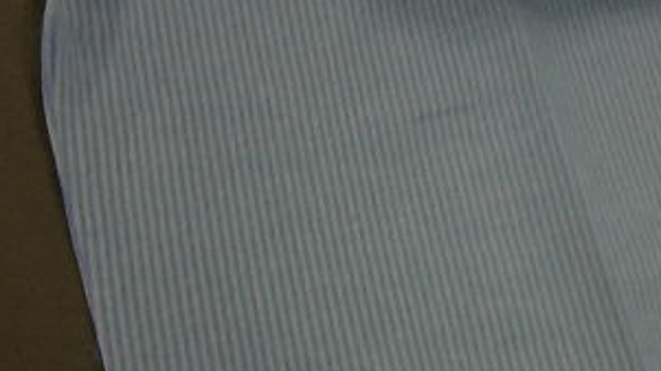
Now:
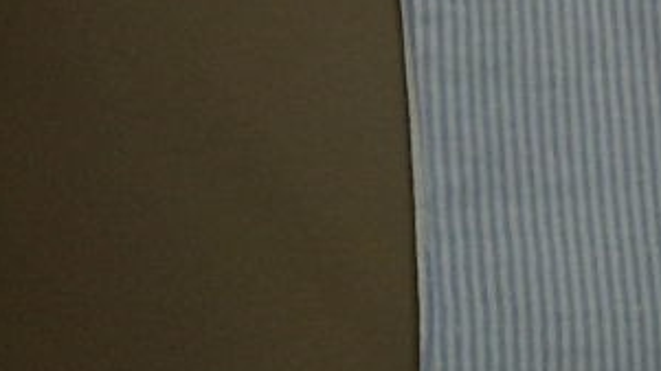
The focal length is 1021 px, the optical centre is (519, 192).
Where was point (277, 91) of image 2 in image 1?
out of view
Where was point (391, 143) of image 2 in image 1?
out of view
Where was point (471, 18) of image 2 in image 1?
out of view
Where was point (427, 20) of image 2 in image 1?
out of view
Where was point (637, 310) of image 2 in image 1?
out of view
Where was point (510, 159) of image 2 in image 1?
out of view
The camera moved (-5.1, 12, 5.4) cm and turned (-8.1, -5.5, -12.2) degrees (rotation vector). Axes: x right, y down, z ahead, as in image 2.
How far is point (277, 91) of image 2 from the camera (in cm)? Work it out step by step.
Same point in image 1: out of view, so can't triangulate
Depth by eye ~ 17.7 cm
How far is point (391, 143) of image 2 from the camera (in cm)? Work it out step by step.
Same point in image 1: out of view, so can't triangulate
Depth by eye ~ 17.9 cm
